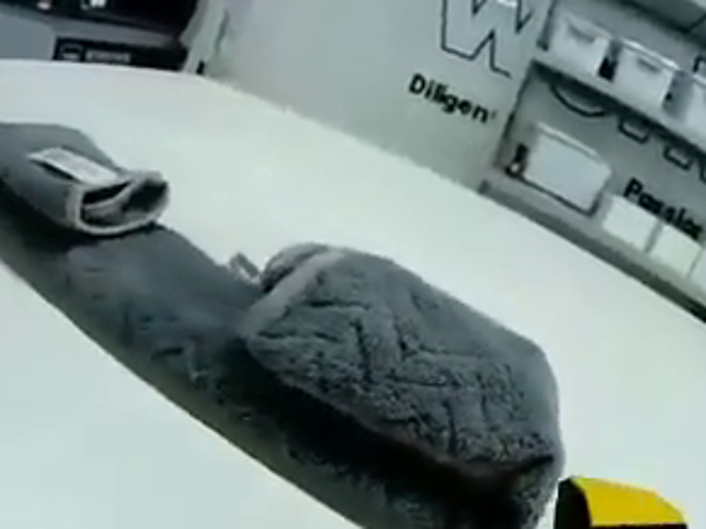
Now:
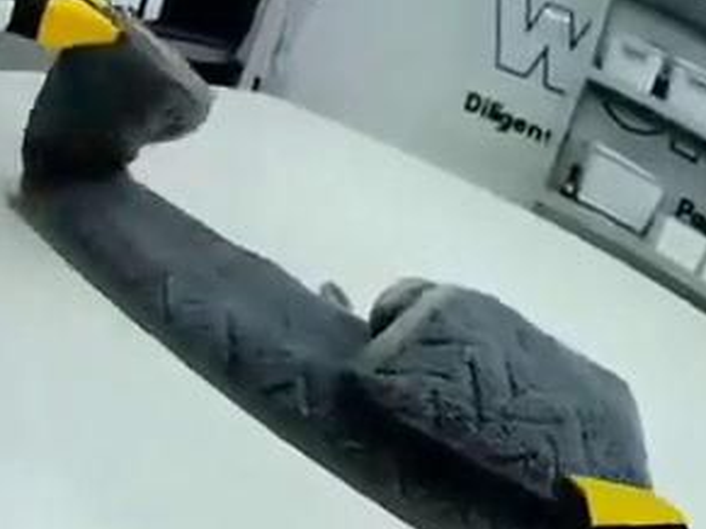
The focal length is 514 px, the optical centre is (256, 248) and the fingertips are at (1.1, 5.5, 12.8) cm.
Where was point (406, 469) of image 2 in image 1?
[294, 432]
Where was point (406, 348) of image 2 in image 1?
[291, 310]
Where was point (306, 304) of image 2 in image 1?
[207, 272]
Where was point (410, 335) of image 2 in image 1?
[295, 297]
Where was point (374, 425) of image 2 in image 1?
[263, 390]
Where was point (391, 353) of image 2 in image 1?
[276, 315]
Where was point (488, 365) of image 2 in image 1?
[376, 326]
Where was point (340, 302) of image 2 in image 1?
[248, 272]
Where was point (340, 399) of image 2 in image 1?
[231, 364]
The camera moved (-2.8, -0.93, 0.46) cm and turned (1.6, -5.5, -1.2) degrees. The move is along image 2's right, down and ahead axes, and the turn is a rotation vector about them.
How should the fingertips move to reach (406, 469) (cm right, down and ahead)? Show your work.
Match in image 1: (294, 432)
Lens distortion: too large to triangulate
Depth: about 19.3 cm
Right of the camera: about 6.2 cm
Down from the camera: about 9.2 cm
From the fingertips = (right, down, depth) - fingertips = (6.2, 9.2, 19.3) - (1.1, 5.5, 12.8) = (5.1, 3.7, 6.5) cm
Between the fingers? no
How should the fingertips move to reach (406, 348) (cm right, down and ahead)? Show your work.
Match in image 1: (291, 310)
Lens distortion: too large to triangulate
Depth: about 20.4 cm
Right of the camera: about 6.2 cm
Down from the camera: about 4.1 cm
From the fingertips = (right, down, depth) - fingertips = (6.2, 4.1, 20.4) - (1.1, 5.5, 12.8) = (5.1, -1.4, 7.6) cm
Between the fingers? no
